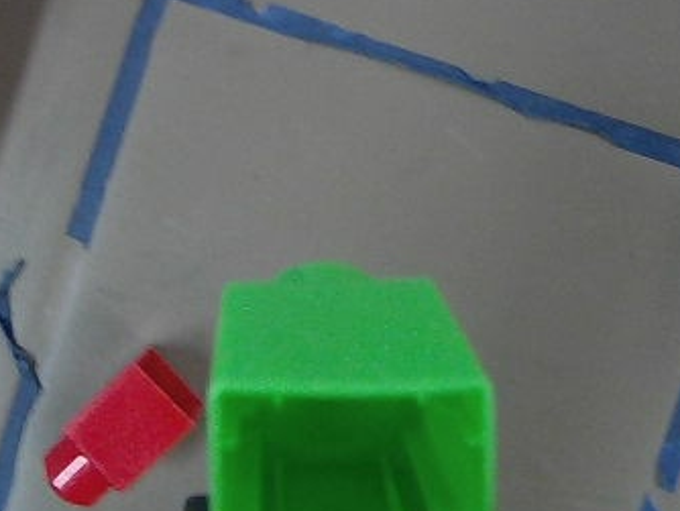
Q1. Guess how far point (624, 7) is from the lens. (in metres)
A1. 0.354 metres.

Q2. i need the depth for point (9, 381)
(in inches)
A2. 14.2 inches.

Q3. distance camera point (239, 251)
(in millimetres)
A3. 359 millimetres.

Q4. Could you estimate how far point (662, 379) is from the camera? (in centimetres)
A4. 36.6 centimetres.

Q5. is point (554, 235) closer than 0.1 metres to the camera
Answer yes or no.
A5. No.

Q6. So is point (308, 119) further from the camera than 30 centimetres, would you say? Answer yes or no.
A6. Yes.

